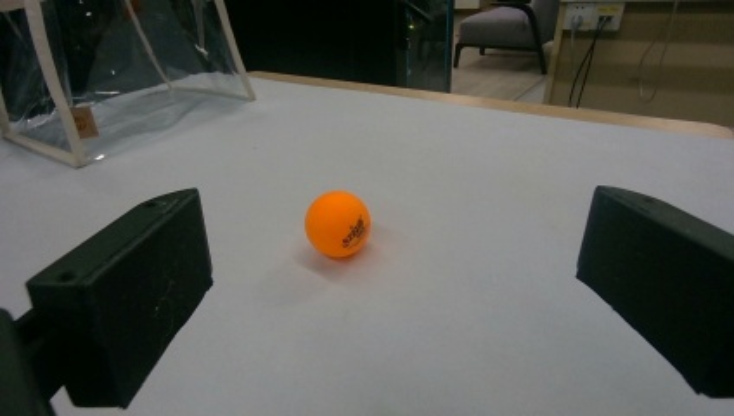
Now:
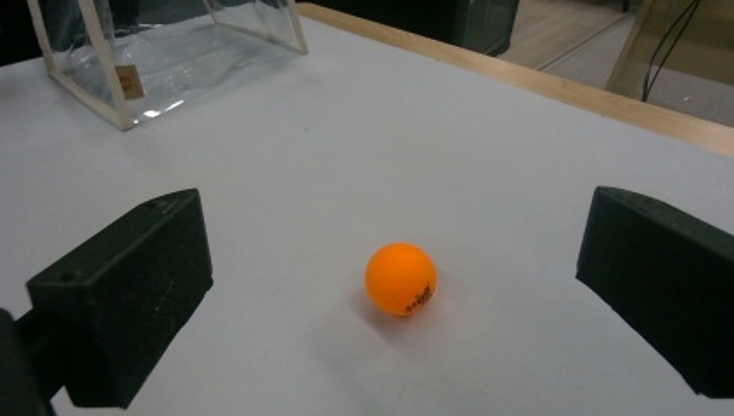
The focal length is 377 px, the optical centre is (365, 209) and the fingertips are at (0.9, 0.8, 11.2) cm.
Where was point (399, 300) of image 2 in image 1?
[334, 234]
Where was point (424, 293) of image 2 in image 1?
[358, 226]
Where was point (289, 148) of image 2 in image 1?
[239, 162]
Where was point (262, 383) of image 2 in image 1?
[211, 328]
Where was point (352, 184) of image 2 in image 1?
[297, 179]
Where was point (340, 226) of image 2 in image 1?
[286, 208]
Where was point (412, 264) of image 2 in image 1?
[345, 202]
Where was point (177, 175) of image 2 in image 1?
[133, 196]
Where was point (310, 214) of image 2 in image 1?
[258, 203]
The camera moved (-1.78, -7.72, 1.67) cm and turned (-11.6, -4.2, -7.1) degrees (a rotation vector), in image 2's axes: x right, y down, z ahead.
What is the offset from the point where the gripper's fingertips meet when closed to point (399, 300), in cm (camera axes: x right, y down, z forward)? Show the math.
Same point in image 1: (334, 234)
Lens distortion: small
Without the rotation = (334, 234) rotated by (11.6, 4.2, 7.1) degrees = (363, 155)
Disparity in y = 155 − 300 = -145 px
Pixels from centre = 155 − 209 = -54 px
Depth = (focal length × move down − pixels from centre × move ahead) ÷ disparity = (377 × (-7.72) − (-54) × 1.67) ÷ (-145) = (-2910.44 − (-90.18)) ÷ (-145) = -2820.26 ÷ (-145) = 19.5 cm
Right of the camera = (x − centre x) × depth ÷ focal length = (399 − 365) × 19.5 ÷ 377 = 1.8 cm
Down from the camera = (y − centre y) × depth ÷ focal length = (300 − 209) × 19.5 ÷ 377 = 4.7 cm
Offset = (right, down, depth) − fingertips = (1.8, 4.7, 19.5) − (0.9, 0.8, 11.2) = (0.9, 3.9, 8.3) cm
Between the fingers? no
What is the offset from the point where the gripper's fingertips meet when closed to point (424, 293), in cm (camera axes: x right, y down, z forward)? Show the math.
Same point in image 1: (358, 226)
Lens distortion: small
Without the rotation = (358, 226) rotated by (11.6, 4.2, 7.1) degrees = (388, 150)
Disparity in y = 150 − 293 = -143 px
Pixels from centre = 150 − 209 = -59 px
Depth = (focal length × move down − pixels from centre × move ahead) ÷ disparity = (377 × (-7.72) − (-59) × 1.67) ÷ (-143) = (-2910.44 − (-98.53)) ÷ (-143) = -2811.91 ÷ (-143) = 19.7 cm
Right of the camera = (x − centre x) × depth ÷ focal length = (424 − 365) × 19.7 ÷ 377 = 3.1 cm
Down from the camera = (y − centre y) × depth ÷ focal length = (293 − 209) × 19.7 ÷ 377 = 4.4 cm
Offset = (right, down, depth) − fingertips = (3.1, 4.4, 19.7) − (0.9, 0.8, 11.2) = (2.2, 3.6, 8.5) cm
Between the fingers? no
